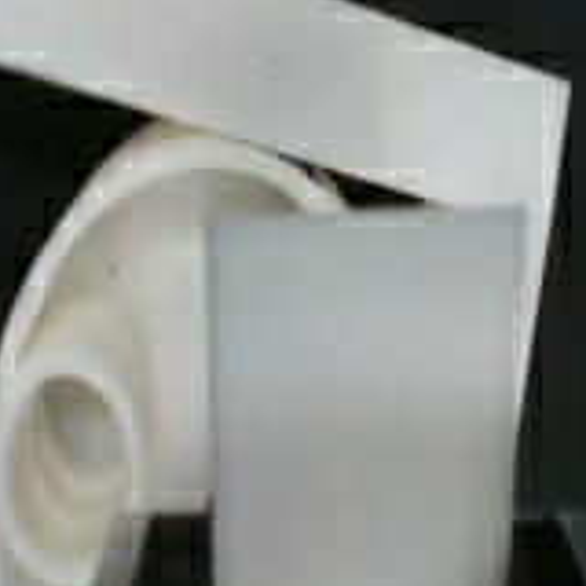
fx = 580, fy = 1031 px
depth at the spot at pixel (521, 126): 134 millimeters
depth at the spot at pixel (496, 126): 133 millimeters
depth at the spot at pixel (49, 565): 134 millimeters
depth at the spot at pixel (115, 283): 147 millimeters
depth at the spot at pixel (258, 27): 121 millimeters
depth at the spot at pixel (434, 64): 128 millimeters
